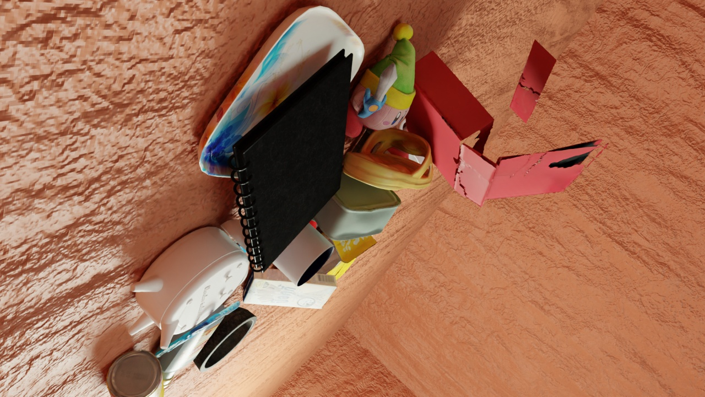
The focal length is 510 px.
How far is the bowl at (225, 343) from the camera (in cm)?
84.0
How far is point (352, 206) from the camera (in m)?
0.715
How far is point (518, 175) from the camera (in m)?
0.655
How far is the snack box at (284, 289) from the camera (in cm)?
89.1
